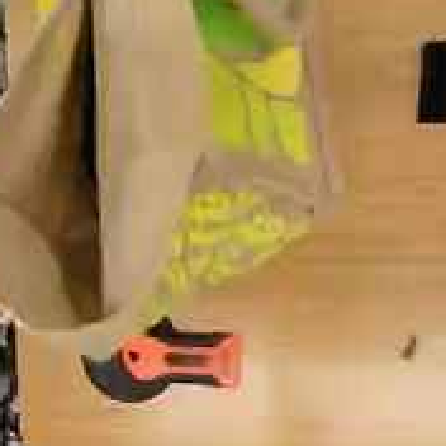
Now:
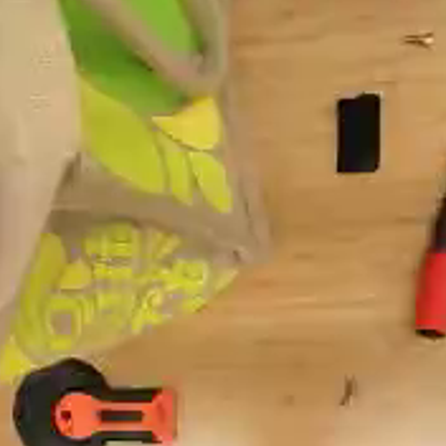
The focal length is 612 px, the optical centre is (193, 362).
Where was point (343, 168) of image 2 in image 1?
[424, 117]
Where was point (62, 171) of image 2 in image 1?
[191, 172]
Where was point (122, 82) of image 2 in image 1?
[211, 28]
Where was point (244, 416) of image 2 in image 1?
[305, 365]
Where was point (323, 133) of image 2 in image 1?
[405, 77]
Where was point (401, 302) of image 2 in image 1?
out of view
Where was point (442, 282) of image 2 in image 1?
out of view
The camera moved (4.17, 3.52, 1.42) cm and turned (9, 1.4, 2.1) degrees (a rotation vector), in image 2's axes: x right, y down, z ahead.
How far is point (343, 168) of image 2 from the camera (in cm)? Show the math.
Match in image 1: (424, 117)
Lens distortion: small
Corrected for the turn = (424, 117) rotated by (-9, -1.4, -2.1) degrees = (389, 217)
Disparity in y = 217 − 168 = 49 px
Pixels from centre = 217 − 362 = -145 px
Depth = (focal length × move down − pixels from centre × move ahead) / disparity = (612 × 3.52 − (-145) × 1.42) / 49 = (2154.24 − (-205.9)) / 49 = 2360.14 / 49 = 48.2 cm
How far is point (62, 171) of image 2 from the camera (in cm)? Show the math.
Match in image 1: (191, 172)
Lens distortion: small
Corrected for the turn = (191, 172) rotated by (-9, -1.4, -2.1) degrees = (171, 274)
Disparity in x = 171 − 62 = 109 px
Pixels from centre = 171 − 193 = -22 px
Depth = (focal length × move right − pixels from centre × move ahead) / disparity = (612 × 4.17 − (-22) × 1.42) / 109 = (2552.04 − (-31.24)) / 109 = 2583.28 / 109 = 23.7 cm
